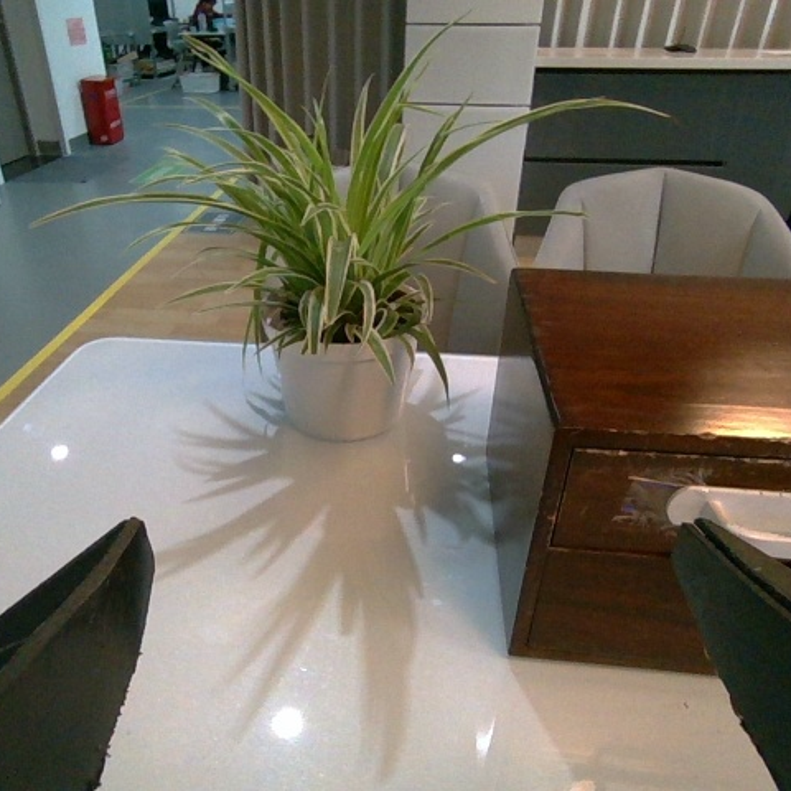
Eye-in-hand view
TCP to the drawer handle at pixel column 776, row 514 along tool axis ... 21.7 cm.
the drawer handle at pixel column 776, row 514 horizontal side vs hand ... Right.
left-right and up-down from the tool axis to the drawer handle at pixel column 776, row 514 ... Right 24.0 cm, down 17.4 cm.
